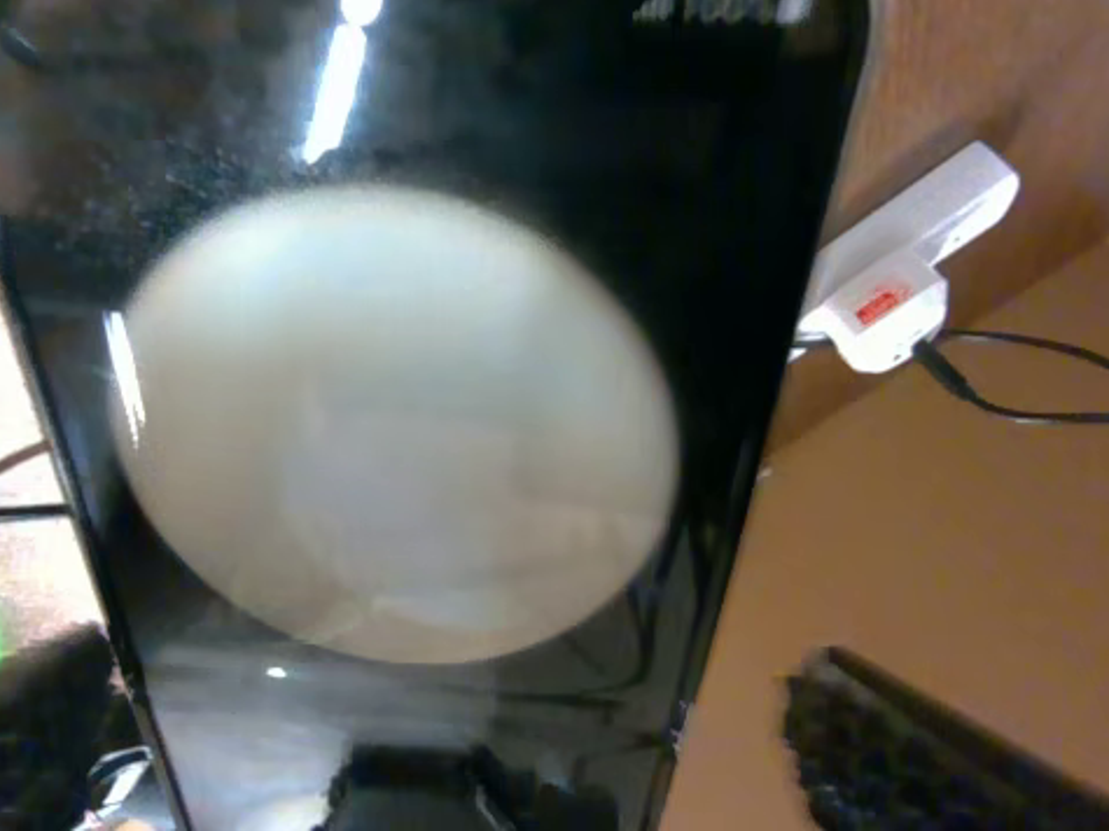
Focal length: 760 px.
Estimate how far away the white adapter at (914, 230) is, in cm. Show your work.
Actual span ≈ 10.8 cm
Edges: (843, 353), (960, 151)
Span in the image = √((960 − 843)² + (353 − 151)²) = 233 px
Depth = focal length × actual span ÷ span in the image = 760 × 10.8 ÷ 233 = 35.2 cm
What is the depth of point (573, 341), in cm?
6.9
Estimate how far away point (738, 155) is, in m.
0.061
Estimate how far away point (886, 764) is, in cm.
7.1
